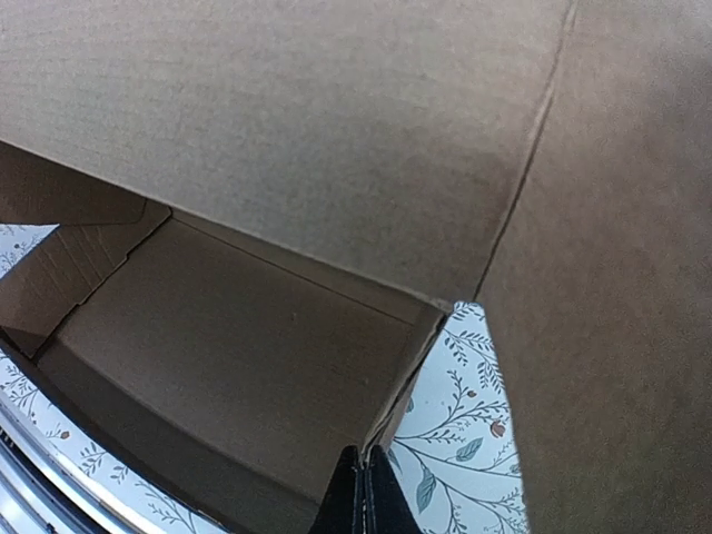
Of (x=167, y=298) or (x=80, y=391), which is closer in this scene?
(x=80, y=391)

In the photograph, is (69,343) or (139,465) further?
(69,343)

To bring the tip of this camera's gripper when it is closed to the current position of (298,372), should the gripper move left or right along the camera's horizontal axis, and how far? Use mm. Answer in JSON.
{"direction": "left", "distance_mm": 41}

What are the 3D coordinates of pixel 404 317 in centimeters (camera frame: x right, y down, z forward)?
(3.5, 3.9, 27.9)

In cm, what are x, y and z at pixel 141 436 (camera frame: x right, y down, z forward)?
(-14.1, 11.2, 20.4)

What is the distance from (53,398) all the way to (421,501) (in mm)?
271

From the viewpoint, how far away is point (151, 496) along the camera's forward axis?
19.1 cm

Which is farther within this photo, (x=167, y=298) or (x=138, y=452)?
(x=167, y=298)

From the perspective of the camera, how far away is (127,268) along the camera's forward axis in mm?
280

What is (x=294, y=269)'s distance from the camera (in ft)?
0.967

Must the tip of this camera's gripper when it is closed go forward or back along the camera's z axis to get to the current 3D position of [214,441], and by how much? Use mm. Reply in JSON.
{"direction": "forward", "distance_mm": 121}

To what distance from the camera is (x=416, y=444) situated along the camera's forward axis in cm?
23.0

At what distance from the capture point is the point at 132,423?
208mm

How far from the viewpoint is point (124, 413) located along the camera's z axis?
0.690ft

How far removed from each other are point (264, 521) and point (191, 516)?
0.160ft

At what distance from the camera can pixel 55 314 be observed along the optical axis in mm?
231

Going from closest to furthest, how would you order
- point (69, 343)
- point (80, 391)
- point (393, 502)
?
point (393, 502) → point (80, 391) → point (69, 343)

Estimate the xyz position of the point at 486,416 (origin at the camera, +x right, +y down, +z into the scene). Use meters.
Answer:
(0.091, 0.107, 0.244)

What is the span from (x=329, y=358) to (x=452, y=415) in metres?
0.094

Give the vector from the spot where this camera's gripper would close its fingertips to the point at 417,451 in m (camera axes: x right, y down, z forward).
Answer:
(0.038, 0.070, 0.135)

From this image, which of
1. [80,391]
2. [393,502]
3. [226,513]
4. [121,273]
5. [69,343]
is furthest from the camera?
[121,273]

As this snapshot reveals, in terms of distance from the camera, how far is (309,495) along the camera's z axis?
20.1 centimetres

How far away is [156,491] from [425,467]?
179 millimetres

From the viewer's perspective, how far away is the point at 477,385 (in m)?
0.257

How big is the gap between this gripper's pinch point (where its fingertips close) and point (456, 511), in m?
0.168

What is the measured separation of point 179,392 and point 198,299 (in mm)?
75

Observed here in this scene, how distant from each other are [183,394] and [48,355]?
12.4cm
